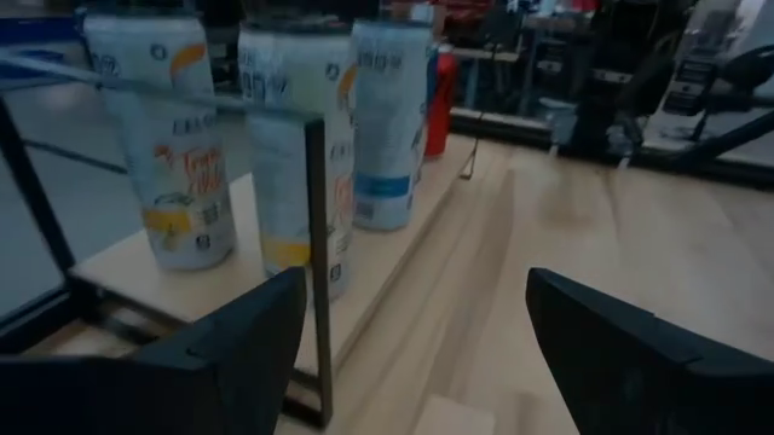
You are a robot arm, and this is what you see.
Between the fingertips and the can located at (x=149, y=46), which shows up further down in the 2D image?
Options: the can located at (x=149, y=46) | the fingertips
the fingertips

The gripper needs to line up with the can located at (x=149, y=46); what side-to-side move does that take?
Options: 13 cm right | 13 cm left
13 cm left

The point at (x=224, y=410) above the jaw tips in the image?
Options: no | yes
no

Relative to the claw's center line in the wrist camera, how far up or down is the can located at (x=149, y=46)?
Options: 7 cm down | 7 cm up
7 cm up

